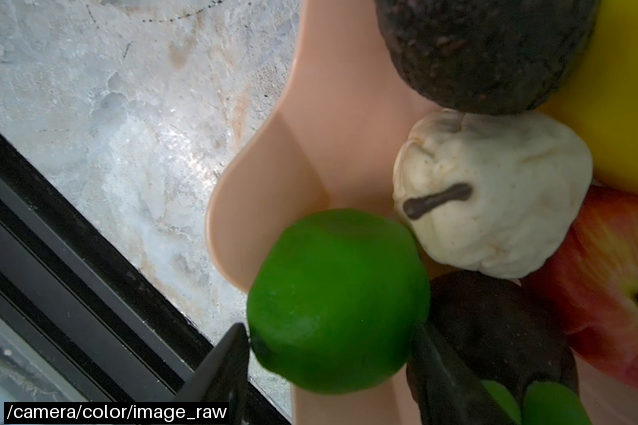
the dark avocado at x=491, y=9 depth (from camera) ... 61 millimeters
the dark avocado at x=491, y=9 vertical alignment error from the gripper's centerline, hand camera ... 87 millimeters up
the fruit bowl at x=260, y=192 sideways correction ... 23 millimeters left
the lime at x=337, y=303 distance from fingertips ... 19 millimeters
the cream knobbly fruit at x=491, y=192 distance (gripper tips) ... 65 millimeters
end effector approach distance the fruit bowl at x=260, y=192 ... 27 millimeters
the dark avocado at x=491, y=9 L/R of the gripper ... right
